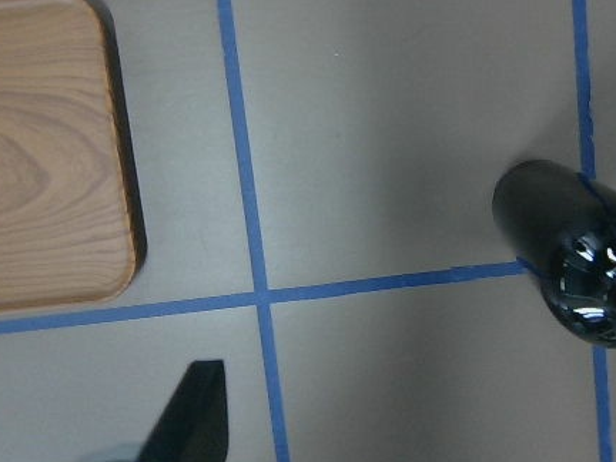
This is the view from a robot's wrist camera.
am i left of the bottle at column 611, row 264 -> yes
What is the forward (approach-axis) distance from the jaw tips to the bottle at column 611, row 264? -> about 142 millimeters
